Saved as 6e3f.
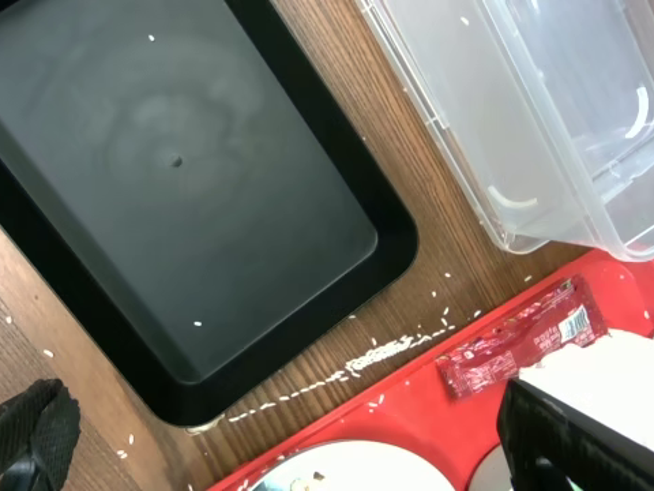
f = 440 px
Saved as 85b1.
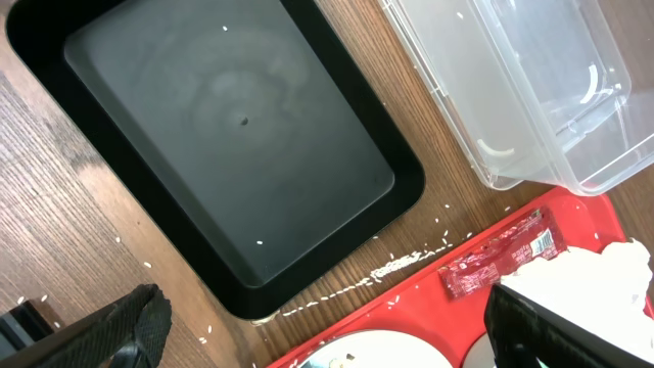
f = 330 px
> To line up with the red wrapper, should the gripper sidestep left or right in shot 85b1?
right
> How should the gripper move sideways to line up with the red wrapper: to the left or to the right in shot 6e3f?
right
